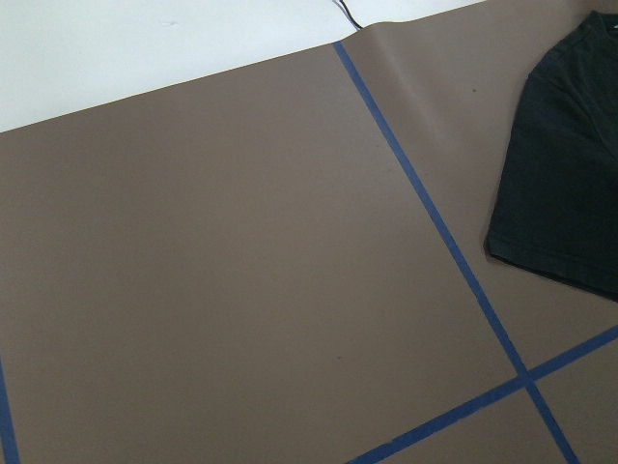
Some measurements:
In camera coordinates, the spot at pixel column 388, row 274 has a depth of 416mm.
Measured in 3D, the distance from the spot at pixel column 578, row 61 to the spot at pixel column 581, row 271 is 266mm.
The Euclidean distance from the spot at pixel column 463, row 46 to the spot at pixel column 85, row 377 measures 522mm.
